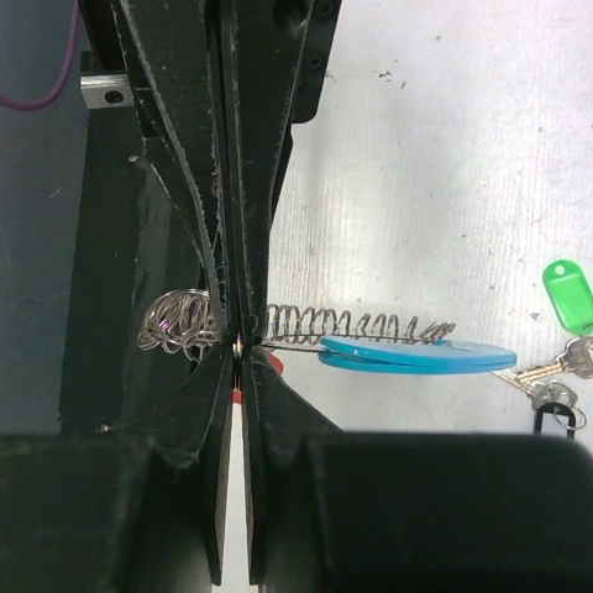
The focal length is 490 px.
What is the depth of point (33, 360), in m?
0.472
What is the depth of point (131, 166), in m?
0.438
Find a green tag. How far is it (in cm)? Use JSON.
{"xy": [566, 284], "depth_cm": 30.9}
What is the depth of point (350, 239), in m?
0.364
